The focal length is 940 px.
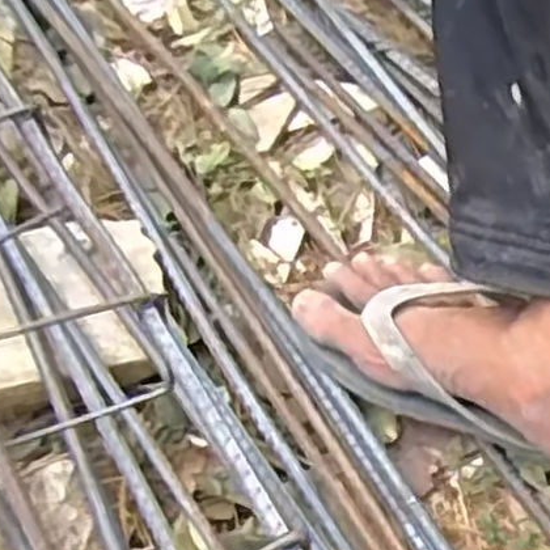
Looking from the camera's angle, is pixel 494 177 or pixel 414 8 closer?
pixel 494 177

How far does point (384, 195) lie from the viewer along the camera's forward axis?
72.0cm

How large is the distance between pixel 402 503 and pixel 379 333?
105 mm

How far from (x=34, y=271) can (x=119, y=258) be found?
163 millimetres

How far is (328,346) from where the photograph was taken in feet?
1.953

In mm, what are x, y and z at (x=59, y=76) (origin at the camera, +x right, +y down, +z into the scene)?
(-173, -159, 850)

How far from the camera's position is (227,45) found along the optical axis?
0.839 m

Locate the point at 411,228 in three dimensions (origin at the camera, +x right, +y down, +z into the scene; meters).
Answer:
(0.103, -0.034, 0.706)

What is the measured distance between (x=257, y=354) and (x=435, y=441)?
14.6 centimetres

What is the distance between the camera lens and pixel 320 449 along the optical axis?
2.026 feet

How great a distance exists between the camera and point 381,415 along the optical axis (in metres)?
0.607

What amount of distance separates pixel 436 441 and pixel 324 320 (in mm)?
110

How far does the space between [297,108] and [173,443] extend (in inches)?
12.27

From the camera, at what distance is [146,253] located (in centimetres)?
69.3

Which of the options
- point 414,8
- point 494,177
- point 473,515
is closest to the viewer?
point 494,177

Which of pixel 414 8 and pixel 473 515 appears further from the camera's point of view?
pixel 414 8

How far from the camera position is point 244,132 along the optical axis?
772 mm

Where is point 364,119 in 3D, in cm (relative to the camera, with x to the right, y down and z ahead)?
(7.3, -12.1, 77.0)

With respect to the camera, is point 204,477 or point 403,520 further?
point 204,477

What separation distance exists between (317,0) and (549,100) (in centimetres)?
42.3

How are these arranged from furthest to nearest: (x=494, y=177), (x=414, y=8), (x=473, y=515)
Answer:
(x=414, y=8) > (x=473, y=515) > (x=494, y=177)

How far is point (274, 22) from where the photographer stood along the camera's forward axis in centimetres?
84.2

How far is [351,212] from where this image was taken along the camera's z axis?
0.737 meters
